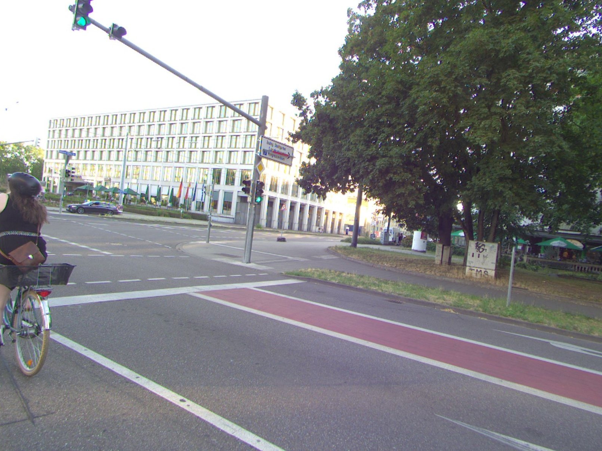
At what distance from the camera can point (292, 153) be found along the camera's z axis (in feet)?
51.4

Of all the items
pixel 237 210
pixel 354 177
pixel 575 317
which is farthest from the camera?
pixel 237 210

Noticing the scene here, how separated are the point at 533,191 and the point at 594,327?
527cm

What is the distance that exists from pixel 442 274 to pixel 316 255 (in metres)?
6.89

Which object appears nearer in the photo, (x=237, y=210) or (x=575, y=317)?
(x=575, y=317)

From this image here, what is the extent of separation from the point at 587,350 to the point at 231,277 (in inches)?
336

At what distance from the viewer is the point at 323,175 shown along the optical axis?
18.3 meters

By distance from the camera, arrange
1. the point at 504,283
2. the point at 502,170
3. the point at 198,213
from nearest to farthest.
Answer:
the point at 502,170
the point at 504,283
the point at 198,213

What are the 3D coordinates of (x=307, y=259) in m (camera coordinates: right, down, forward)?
(0.34, 1.60, 17.90)

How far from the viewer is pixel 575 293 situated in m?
13.7

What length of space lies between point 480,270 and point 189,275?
39.0ft

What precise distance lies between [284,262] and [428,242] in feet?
95.9

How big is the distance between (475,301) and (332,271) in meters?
5.59

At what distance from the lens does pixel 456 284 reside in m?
14.6

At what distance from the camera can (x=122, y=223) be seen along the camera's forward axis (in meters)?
27.1

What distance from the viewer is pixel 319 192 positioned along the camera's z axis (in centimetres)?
1881

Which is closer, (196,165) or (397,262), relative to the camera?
(397,262)

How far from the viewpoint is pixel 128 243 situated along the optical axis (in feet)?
53.9

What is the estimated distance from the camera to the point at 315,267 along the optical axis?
1558 centimetres

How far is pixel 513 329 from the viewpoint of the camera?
26.8 ft

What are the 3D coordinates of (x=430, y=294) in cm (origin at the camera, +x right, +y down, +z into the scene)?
(394, 201, 1110)

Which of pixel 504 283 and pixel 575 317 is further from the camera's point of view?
pixel 504 283

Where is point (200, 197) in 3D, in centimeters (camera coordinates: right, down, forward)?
(-2036, -544, 7645)
